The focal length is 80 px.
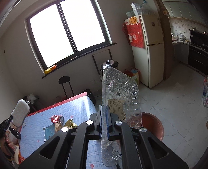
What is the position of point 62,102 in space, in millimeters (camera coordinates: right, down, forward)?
(-402, 151, 696)

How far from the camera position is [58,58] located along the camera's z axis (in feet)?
4.229

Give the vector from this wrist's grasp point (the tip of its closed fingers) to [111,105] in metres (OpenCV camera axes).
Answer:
(0.012, -0.006, -0.001)

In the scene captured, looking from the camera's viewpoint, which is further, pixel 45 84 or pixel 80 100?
pixel 45 84

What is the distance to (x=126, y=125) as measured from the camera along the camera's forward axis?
0.233 feet

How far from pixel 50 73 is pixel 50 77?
64 millimetres

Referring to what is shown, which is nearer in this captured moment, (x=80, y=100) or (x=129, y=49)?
(x=80, y=100)

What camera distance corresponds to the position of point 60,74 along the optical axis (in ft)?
4.266

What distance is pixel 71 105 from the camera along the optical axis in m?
0.617

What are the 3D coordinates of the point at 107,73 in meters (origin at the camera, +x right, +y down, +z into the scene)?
(0.007, -0.025, 0.157)

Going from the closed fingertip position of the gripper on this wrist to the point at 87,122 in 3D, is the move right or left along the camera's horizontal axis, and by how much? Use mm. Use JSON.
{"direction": "left", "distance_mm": 18}

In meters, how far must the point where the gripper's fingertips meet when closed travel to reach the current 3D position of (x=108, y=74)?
0.066

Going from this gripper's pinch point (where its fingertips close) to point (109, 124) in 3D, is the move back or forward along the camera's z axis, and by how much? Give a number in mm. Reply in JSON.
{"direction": "back", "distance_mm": 54}

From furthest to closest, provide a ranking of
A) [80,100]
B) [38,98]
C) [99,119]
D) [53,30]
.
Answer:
[38,98]
[53,30]
[80,100]
[99,119]

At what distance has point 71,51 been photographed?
4.374 ft

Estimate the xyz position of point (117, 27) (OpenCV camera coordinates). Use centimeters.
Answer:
(26.8, -113.0, 121.9)

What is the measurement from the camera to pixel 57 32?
103.6 centimetres

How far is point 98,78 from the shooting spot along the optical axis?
1.621 m

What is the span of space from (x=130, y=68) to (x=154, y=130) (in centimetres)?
151.9

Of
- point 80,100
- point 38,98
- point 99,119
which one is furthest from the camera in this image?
point 38,98

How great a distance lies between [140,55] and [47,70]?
1684 mm

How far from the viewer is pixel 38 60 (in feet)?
3.451

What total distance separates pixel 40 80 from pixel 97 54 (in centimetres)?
118.9

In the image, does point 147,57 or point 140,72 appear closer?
point 147,57

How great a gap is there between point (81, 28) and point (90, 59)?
0.665m

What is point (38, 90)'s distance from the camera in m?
1.240

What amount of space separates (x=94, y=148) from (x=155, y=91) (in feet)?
4.890
